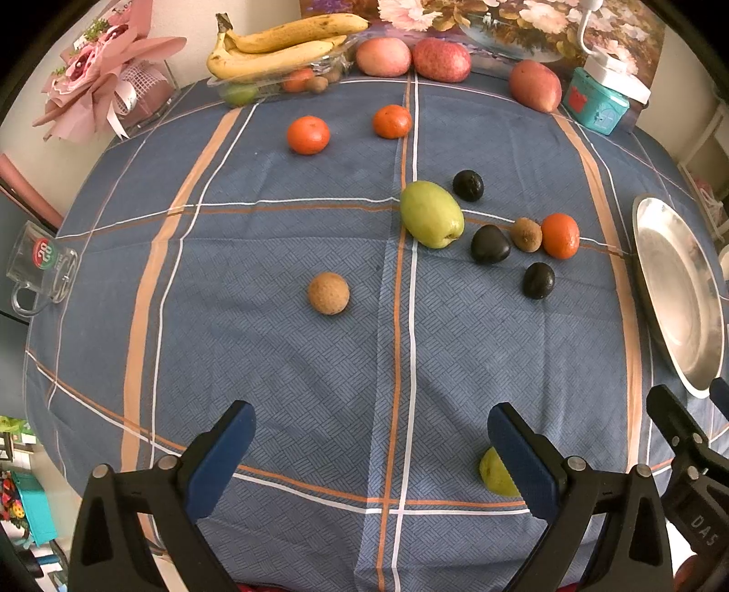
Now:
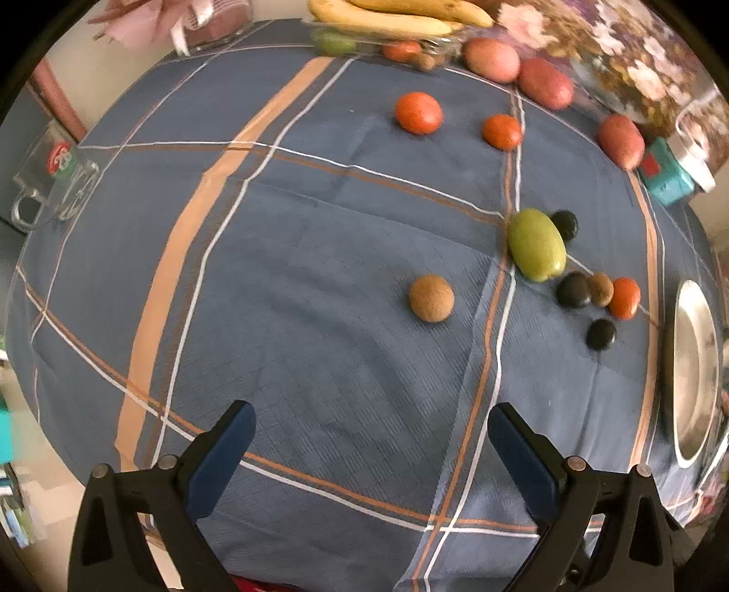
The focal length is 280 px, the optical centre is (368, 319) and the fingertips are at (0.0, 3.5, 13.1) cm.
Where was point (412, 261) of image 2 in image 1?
[314, 267]
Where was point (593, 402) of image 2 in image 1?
[550, 356]
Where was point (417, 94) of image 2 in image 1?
[301, 120]
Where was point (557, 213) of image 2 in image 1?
[456, 177]
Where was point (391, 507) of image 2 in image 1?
[330, 491]
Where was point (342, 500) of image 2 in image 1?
[291, 490]
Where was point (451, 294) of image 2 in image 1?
[343, 285]
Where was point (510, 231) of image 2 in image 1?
[400, 210]
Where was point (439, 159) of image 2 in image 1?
[333, 169]
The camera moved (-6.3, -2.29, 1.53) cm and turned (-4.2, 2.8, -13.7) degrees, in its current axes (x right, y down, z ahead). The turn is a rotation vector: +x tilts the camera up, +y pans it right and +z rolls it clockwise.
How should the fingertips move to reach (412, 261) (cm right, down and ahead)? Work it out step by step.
In image 1: (314, 267)
Lens distortion: small
Corrected for the turn = (314, 267) rotated by (4.2, -2.8, 13.7) degrees = (315, 232)
Parallax in x = 315 - 412 = -97 px
Pixels from centre = 315 - 368 = -53 px
Depth = (focal length · move right - pixels from centre · move ahead) / parallax = (280 · (-6.3) - (-53) · 1.53) / (-97) = (-1764 - (-81.09)) / (-97) = -1682.91 / (-97) = 17.3 cm
Right of the camera = (x - centre x) · depth / focal length = (412 - 368) · 17.3 / 280 = 2.7 cm
Down from the camera = (y - centre y) · depth / focal length = (261 - 319) · 17.3 / 280 = -3.6 cm
Offset = (right, down, depth) - fingertips = (2.7, -3.6, 17.3) - (0.0, 3.5, 13.1) = (2.7, -7.1, 4.2) cm
Between the fingers? no
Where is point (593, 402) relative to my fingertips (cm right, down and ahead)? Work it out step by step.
In image 1: (550, 356)
Lens distortion: too large to triangulate
Depth by eye ≈ 15.7 cm
Right of the camera ≈ 17.4 cm
Down from the camera ≈ 6.4 cm
Offset = (right, down, depth) - fingertips = (17.4, 6.4, 15.7) - (0.0, 3.5, 13.1) = (17.4, 2.9, 2.6) cm
Between the fingers? no
